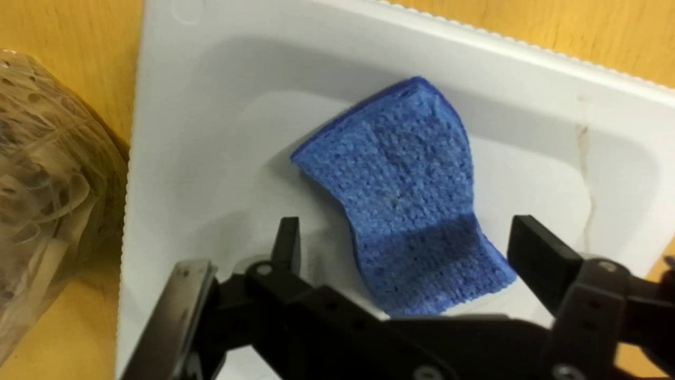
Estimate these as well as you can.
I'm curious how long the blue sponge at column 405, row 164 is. 108 millimeters
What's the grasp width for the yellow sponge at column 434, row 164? yellow sponge not visible
